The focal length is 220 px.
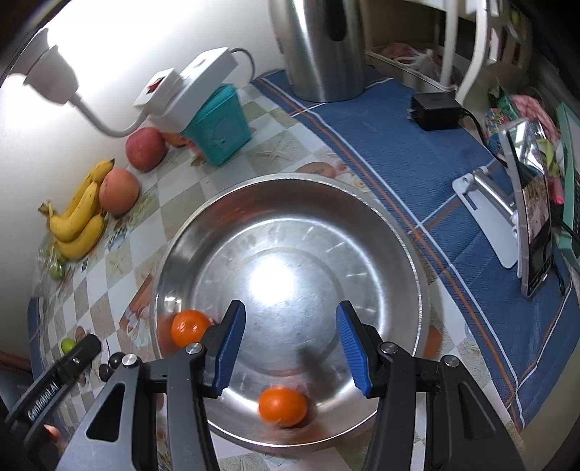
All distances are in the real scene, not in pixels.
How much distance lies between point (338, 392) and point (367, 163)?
0.737 feet

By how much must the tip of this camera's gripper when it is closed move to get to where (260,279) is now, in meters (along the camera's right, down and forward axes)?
(-0.027, -0.009, 0.070)

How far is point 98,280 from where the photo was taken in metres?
0.249

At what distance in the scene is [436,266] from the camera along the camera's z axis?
0.166 m

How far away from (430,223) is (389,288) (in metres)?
0.080

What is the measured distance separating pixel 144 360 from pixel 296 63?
430 millimetres

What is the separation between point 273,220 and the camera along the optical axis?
0.213 m

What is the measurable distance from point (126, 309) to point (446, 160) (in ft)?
1.425

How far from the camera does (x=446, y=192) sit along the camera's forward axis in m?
0.188

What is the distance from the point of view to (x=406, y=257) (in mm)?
146

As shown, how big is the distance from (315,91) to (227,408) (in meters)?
0.394

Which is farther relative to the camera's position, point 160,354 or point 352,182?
point 352,182

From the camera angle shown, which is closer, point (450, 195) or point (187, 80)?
point (187, 80)

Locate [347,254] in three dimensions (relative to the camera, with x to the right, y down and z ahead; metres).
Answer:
(0.051, 0.004, 0.188)

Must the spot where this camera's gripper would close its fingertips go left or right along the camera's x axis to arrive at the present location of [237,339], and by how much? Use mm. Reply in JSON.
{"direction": "left", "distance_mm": 25}

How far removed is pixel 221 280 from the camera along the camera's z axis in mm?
206

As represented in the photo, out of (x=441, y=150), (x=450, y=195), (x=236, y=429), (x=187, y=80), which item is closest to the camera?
(x=236, y=429)

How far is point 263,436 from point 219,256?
0.170 metres

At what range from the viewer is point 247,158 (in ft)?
0.846

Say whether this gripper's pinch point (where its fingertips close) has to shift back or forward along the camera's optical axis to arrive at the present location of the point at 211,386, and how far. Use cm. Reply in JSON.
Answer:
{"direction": "back", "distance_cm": 6.9}

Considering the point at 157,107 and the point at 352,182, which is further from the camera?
the point at 352,182

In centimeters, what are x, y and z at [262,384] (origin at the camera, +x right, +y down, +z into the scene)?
(-2.3, 11.6, 16.5)

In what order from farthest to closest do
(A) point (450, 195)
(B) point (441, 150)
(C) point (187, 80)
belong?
1. (B) point (441, 150)
2. (A) point (450, 195)
3. (C) point (187, 80)

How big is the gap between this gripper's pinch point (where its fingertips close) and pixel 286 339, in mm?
61

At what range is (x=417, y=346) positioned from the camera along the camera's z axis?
122 millimetres

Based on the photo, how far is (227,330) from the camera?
89 millimetres

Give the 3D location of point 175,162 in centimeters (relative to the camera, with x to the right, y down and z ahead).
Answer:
(-17.5, -13.4, 29.4)
